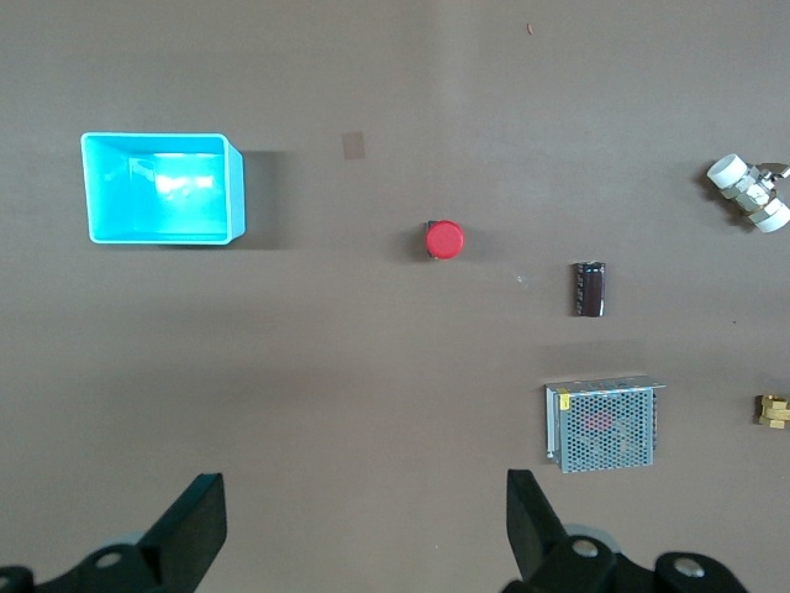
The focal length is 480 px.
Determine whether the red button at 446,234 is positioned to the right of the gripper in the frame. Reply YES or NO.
YES
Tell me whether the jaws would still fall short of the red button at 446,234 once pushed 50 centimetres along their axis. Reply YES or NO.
NO
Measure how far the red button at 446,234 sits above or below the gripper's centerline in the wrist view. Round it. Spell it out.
Up by ten centimetres
